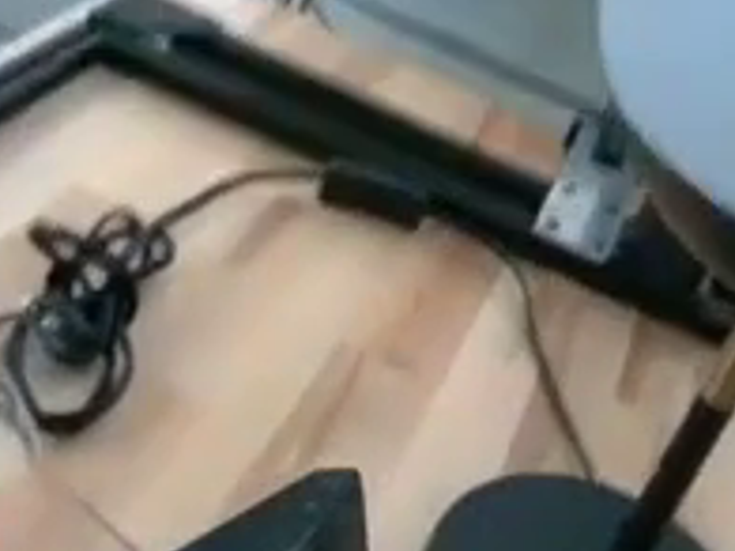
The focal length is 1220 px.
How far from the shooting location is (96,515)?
0.507 meters

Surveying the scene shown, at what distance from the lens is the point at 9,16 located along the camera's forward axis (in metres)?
2.468

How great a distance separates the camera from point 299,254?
68.6 cm

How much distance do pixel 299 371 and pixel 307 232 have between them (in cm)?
12.0

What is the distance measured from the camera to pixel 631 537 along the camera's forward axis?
1.548 ft

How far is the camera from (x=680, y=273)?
0.738 metres

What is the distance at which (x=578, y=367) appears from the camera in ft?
2.212

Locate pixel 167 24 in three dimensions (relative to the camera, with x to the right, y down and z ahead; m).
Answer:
(-0.119, -0.155, 0.804)

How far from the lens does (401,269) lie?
70.0cm

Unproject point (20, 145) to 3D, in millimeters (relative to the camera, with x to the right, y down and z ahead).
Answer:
(-176, -67, 689)

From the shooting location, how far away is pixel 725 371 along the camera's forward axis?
1.383ft

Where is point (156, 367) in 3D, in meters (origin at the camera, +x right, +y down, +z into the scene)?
(-0.092, 0.043, 0.584)

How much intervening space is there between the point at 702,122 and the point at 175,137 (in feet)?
1.520

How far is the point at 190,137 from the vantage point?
2.444ft
